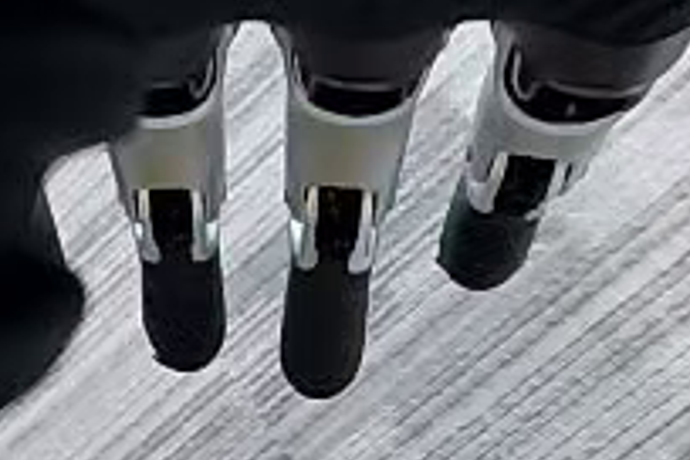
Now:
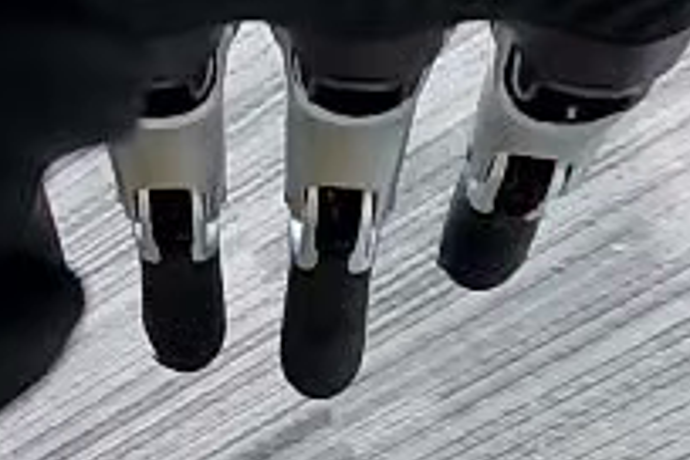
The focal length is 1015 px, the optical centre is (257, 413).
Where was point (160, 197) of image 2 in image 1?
on the gripper
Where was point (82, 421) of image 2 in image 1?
out of view
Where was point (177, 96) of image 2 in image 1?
on the gripper
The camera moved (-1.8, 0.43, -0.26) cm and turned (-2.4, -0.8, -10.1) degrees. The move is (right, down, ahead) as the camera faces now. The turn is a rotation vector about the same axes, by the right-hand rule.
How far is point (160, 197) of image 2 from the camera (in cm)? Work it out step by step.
Match in image 1: it moves with the camera, so can't triangulate
Depth ~ 15.1 cm
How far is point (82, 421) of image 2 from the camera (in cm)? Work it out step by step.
Match in image 1: out of view, so can't triangulate
Depth ~ 66.5 cm
